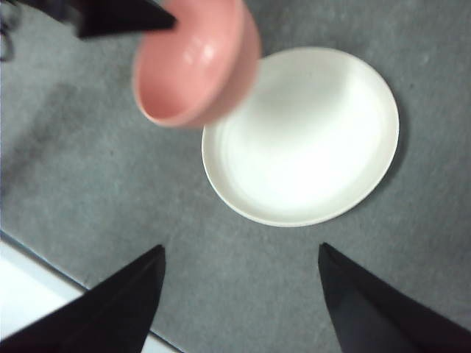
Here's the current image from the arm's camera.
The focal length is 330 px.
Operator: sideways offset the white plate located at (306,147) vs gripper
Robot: right 6.9 cm
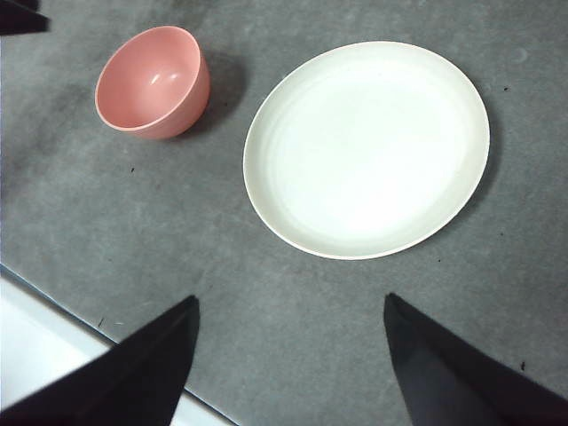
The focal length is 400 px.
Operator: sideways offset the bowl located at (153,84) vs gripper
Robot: left 15.4 cm
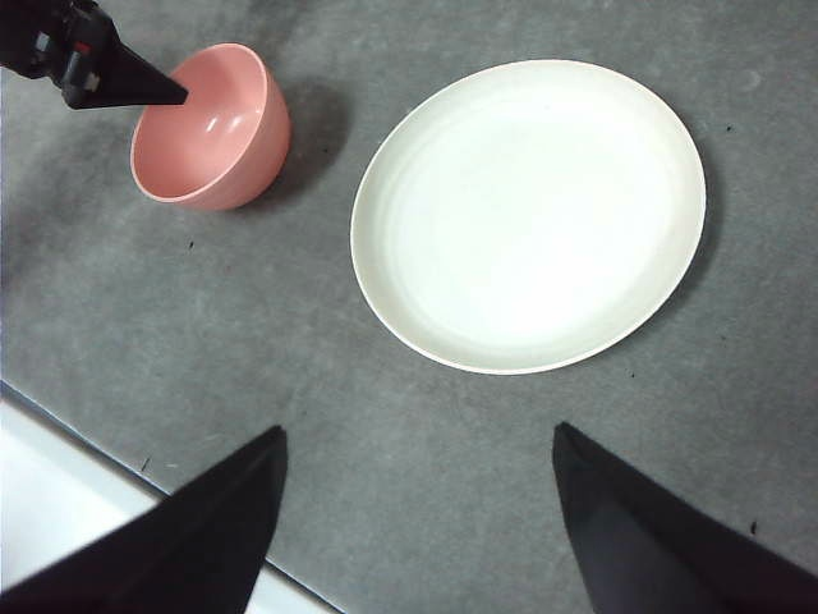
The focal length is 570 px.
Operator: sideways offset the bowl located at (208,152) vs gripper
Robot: left 16.1 cm
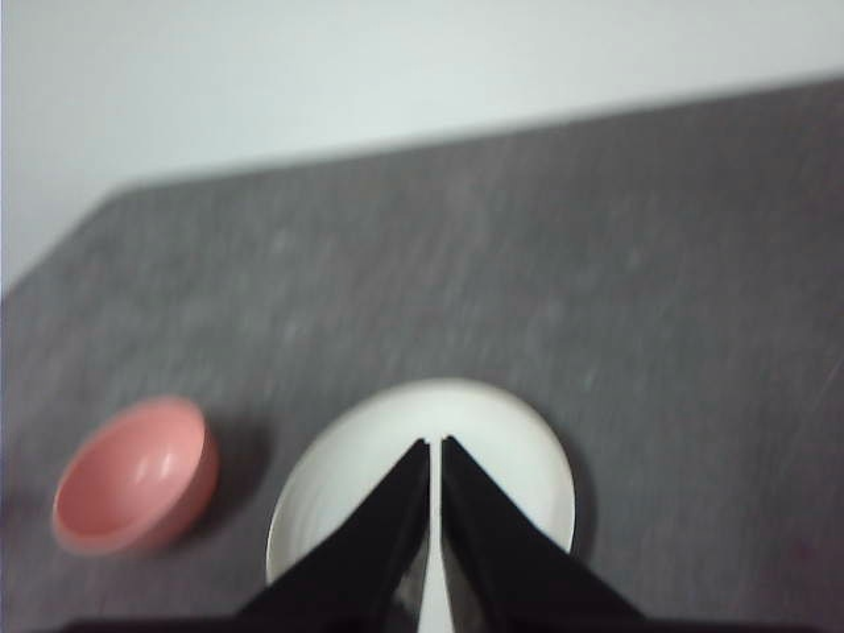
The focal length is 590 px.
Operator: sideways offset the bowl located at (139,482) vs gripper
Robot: left 23.8 cm
